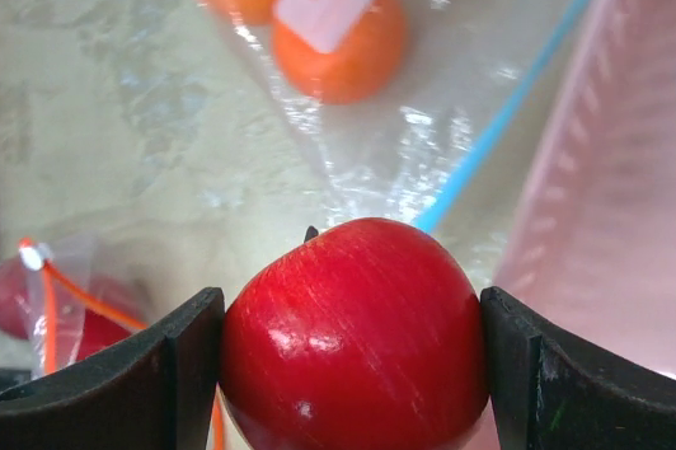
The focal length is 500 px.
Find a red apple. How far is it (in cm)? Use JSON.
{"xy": [356, 387], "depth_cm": 11.0}
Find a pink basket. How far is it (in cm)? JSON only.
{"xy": [635, 221], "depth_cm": 25.3}
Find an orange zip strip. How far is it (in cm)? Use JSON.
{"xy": [51, 272], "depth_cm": 31.7}
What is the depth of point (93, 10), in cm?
42.6
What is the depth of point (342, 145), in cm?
32.7
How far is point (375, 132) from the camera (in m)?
0.316
